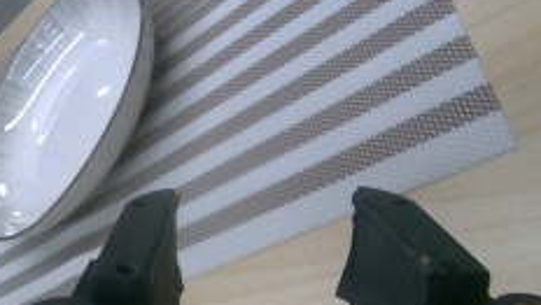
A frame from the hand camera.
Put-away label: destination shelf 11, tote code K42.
what is distance of the white bowl at <57, 105> to the camera Answer: Approximately 35.9 cm.
how far the striped mat at <332, 40> from the white bowl at <57, 105> Answer: Approximately 22.4 cm.
How far does the camera sit from the striped mat at <332, 40>? Answer: Approximately 23.0 cm.
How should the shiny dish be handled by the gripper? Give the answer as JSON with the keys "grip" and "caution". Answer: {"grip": "hold it gently by the rim", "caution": "keep it level and avoid knocking it, as it may chip"}
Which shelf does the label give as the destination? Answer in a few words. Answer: Shelf 11
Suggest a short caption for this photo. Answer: Gripper over a striped placemat and white dish
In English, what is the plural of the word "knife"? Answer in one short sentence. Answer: The plural of "knife" is "knives".
Distance between pixel <465, 138> and pixel <488, 24> please Answer: Approximately 4.4 cm.
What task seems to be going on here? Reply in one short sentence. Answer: A gripper seems to be working around a white dish on a striped mat, perhaps setting or clearing a table.
